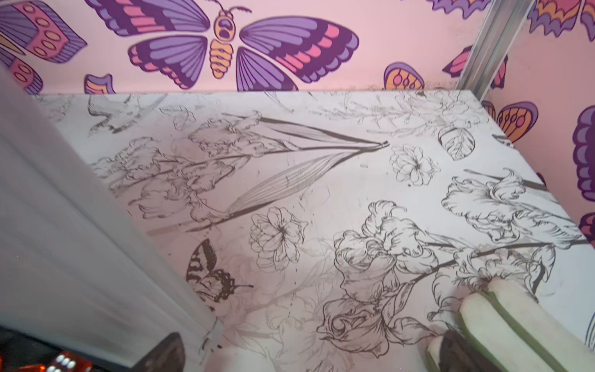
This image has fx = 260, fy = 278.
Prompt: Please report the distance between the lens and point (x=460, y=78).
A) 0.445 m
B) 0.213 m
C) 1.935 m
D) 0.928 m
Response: A)

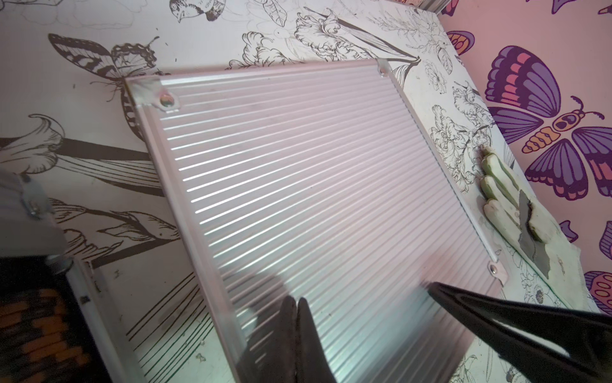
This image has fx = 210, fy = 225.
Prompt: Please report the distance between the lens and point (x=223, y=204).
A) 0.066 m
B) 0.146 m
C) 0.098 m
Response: C)

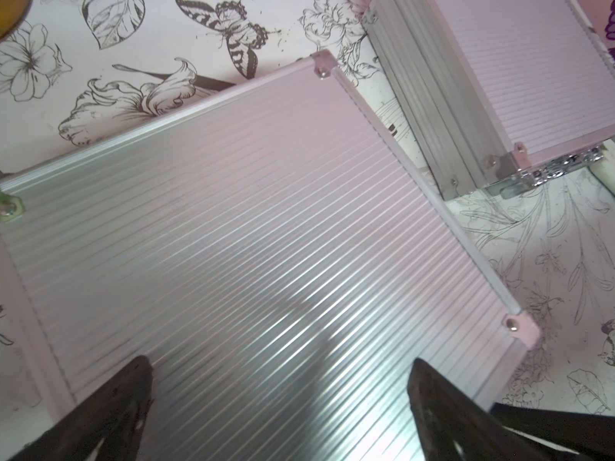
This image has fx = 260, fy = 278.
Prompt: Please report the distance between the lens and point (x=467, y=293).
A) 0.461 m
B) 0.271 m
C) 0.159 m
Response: C)

